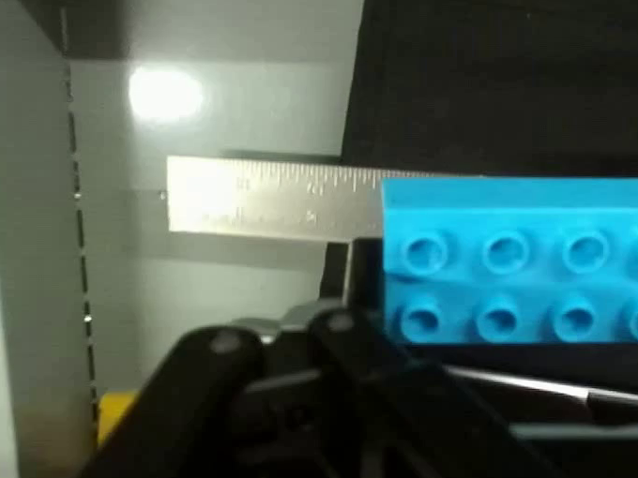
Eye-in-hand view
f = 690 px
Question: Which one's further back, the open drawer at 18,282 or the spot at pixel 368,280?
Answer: The open drawer at 18,282

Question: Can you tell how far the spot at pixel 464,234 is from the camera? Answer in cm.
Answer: 14.0 centimeters

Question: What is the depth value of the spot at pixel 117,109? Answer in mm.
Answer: 270 millimeters

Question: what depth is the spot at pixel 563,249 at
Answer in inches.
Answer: 5.4 inches

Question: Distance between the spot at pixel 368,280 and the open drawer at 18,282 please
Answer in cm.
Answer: 13.8 centimeters

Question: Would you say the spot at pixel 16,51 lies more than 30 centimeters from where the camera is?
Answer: No

